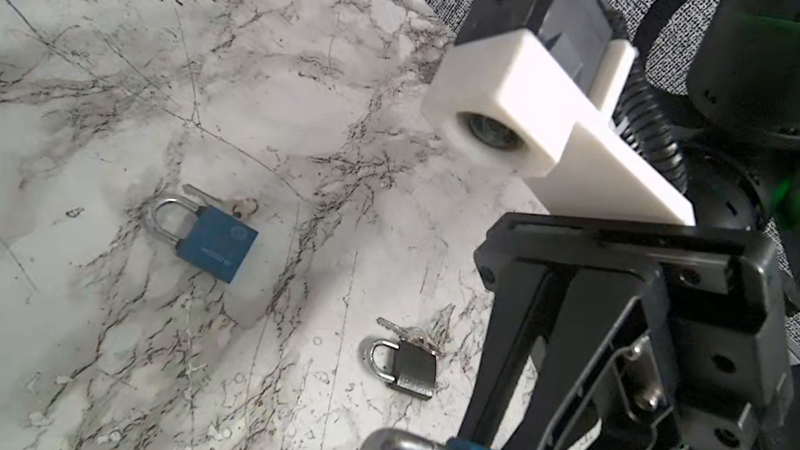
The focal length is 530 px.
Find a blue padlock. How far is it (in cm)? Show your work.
Position in the image: (217, 244)
Endpoints: (152, 206), (243, 258)
Size in pixels = √((243 − 152)² + (258 − 206)²) = 105 px
Actual size ≈ 6.5 cm
Distance from the camera = focal length × actual size / size in pixels = 530 × 6.5 / 105 = 32.8 cm
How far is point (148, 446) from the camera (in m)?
0.262
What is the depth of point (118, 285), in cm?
29.0
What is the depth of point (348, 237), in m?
0.392
